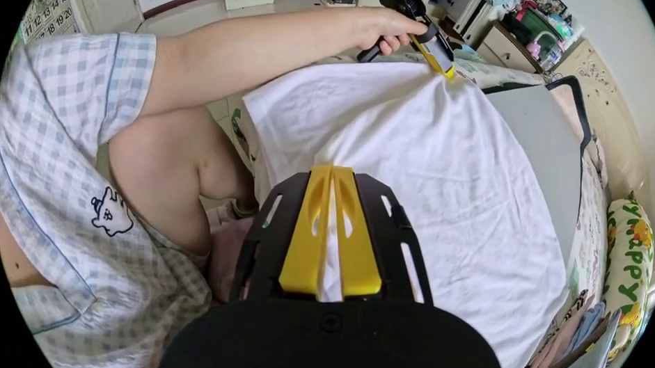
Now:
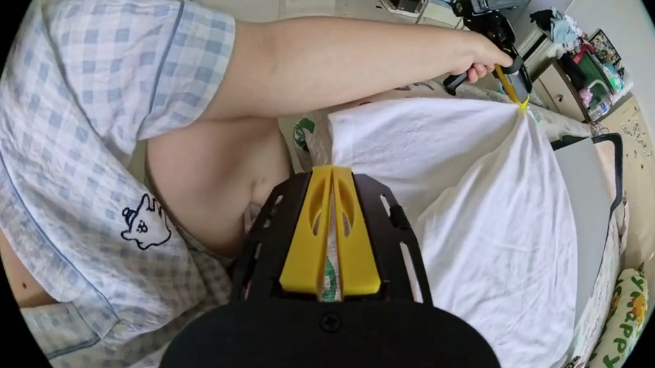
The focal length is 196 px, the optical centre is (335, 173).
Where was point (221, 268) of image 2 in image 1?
[189, 263]
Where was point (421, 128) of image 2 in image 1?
[326, 91]
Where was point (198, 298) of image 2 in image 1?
[168, 286]
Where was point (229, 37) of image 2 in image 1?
[151, 54]
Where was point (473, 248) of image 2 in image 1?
[394, 182]
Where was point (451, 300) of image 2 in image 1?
hidden
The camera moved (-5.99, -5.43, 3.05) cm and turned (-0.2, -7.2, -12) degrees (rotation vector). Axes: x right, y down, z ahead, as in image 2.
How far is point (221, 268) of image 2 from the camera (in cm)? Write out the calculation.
In image 1: (189, 263)
Lens distortion: too large to triangulate
Depth: about 26.6 cm
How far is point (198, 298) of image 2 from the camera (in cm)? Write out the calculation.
In image 1: (168, 286)
Lens distortion: too large to triangulate
Depth: about 19.2 cm
